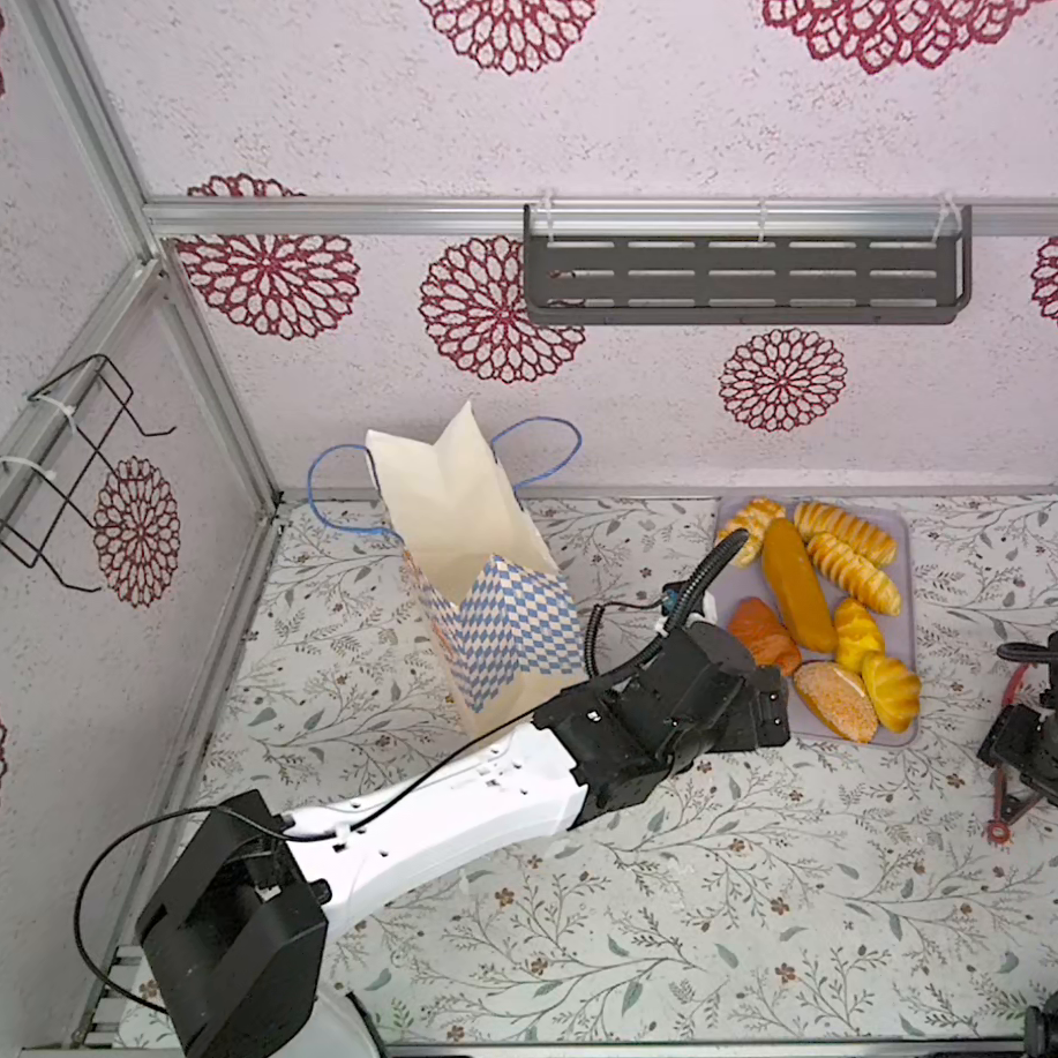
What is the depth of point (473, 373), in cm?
112.8
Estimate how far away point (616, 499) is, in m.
1.235
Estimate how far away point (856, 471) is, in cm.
127.4
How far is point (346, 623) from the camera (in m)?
1.098
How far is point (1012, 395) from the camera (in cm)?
116.8
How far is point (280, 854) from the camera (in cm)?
46.3
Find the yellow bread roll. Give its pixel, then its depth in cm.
(894, 693), 96.6 cm
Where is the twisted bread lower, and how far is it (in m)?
(869, 583), 1.064 m
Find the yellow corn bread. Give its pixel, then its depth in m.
(856, 638), 1.035 m
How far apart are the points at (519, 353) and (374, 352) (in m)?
0.186
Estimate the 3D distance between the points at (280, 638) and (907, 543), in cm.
83.0
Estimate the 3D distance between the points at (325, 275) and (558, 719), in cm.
70.9
